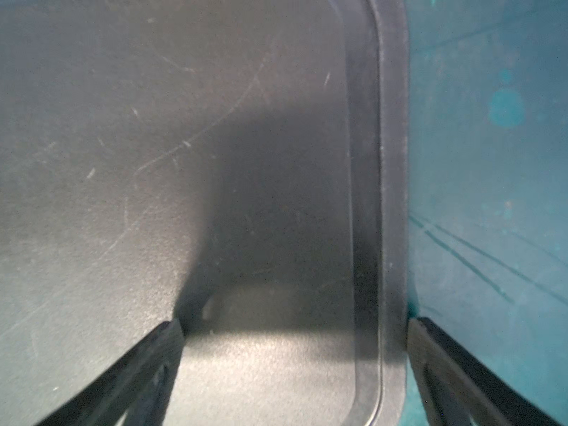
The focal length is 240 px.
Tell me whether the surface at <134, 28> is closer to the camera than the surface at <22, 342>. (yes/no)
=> yes
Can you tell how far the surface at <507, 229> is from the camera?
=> about 3.5 inches
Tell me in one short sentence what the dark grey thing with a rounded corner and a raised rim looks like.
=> It looks like a flat, scuffed tray or board with a raised edge.
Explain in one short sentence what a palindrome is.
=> A palindrome is a word or phrase that reads the same forwards and backwards.
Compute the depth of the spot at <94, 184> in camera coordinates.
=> about 3.5 inches
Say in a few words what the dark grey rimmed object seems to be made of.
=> Possibly metal or hard plastic
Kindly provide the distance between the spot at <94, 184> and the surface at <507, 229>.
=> about 6.1 inches
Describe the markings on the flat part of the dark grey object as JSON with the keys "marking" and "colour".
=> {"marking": "scratches and small nicks", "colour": "pale grey"}
